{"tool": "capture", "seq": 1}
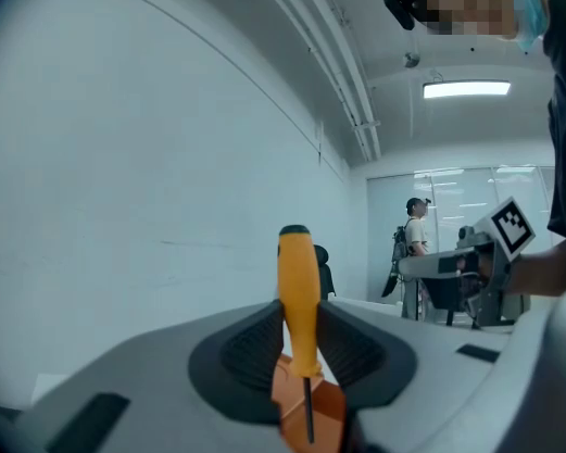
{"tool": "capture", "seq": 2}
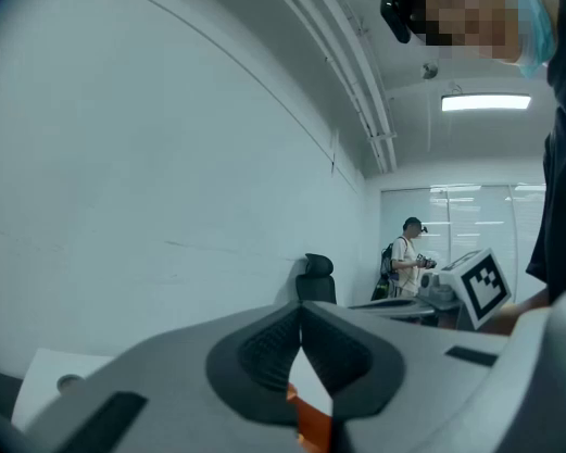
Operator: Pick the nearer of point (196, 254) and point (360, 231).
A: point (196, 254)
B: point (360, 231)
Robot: A
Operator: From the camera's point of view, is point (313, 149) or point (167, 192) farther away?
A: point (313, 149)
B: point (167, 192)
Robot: A
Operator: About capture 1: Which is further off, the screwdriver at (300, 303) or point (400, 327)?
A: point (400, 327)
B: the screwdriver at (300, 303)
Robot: B
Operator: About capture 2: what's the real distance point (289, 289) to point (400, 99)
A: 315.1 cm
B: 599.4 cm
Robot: A
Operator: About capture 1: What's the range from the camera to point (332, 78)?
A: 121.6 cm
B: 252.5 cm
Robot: A
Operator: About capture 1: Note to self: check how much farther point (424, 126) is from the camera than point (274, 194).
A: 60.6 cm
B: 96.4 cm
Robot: B
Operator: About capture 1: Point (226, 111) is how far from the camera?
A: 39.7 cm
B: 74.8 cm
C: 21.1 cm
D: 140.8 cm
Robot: B
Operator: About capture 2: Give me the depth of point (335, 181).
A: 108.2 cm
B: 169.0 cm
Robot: B
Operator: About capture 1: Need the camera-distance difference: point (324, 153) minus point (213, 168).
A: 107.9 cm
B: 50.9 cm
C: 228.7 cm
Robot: A
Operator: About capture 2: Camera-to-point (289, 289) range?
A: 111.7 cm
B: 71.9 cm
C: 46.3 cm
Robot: A
